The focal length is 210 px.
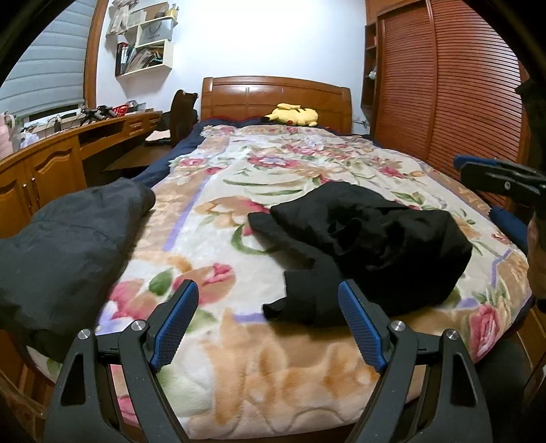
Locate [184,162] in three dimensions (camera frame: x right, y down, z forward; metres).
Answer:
(-0.317, -0.258, 0.731)

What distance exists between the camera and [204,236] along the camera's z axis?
34.0 cm

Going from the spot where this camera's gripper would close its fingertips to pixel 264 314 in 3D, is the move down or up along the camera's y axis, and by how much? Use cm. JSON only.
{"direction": "down", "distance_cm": 5.3}

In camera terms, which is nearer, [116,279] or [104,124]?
[116,279]

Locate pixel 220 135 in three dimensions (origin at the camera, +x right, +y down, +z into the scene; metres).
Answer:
(-0.313, -0.627, 1.275)

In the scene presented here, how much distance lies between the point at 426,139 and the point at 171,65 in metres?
2.174

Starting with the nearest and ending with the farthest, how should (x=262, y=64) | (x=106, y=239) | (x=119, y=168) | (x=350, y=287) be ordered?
(x=350, y=287), (x=106, y=239), (x=119, y=168), (x=262, y=64)

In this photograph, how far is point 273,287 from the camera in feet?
0.827

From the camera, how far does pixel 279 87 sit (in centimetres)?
160.6

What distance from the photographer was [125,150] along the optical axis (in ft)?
3.917

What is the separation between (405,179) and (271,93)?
146.9 cm

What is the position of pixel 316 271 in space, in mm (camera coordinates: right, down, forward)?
(50, 42, 207)

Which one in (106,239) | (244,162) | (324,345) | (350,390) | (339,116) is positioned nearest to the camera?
(350,390)

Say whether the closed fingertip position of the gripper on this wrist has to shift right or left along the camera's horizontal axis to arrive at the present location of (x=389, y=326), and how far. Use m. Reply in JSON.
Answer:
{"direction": "right", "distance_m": 0.050}

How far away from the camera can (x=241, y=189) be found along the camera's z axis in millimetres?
513

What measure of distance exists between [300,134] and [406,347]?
5.103ft

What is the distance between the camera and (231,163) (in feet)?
2.361

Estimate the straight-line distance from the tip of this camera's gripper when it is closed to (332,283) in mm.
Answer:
91

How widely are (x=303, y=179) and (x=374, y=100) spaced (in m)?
1.511

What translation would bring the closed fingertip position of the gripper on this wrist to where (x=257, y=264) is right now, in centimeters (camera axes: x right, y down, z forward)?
(-1.4, 1.4, 15.8)

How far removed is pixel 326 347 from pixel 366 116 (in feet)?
7.433

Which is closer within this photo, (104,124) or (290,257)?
(290,257)

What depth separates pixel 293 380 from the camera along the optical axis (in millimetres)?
147

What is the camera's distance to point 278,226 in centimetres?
34.8

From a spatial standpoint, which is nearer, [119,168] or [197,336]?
[197,336]

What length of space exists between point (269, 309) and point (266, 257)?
0.379 feet

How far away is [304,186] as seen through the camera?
0.562 meters
